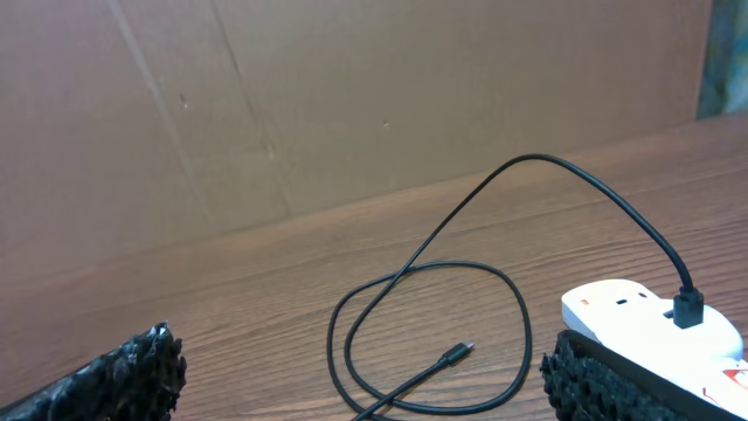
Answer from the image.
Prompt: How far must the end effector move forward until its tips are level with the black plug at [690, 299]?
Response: 97 mm.

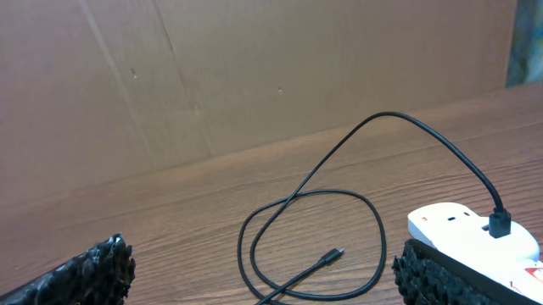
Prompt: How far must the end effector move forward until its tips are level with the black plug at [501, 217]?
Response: 97 mm.

